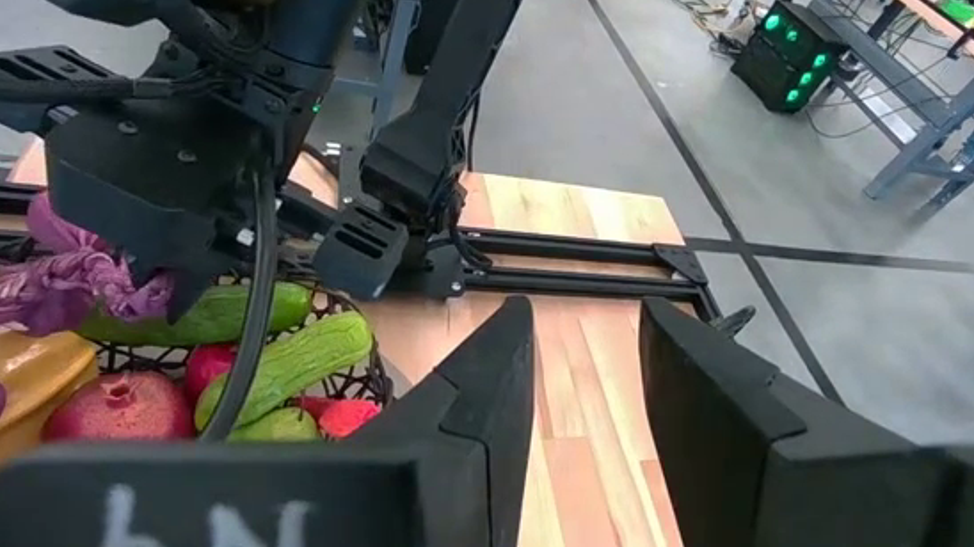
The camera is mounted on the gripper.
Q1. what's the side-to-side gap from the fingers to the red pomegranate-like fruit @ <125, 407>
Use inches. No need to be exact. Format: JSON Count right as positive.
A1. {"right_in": -10}

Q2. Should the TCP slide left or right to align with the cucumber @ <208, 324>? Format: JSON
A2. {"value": "left"}

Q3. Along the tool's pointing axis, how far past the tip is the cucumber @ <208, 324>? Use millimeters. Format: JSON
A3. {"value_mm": 247}

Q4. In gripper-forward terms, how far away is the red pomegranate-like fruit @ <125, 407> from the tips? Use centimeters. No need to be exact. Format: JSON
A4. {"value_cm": 18}

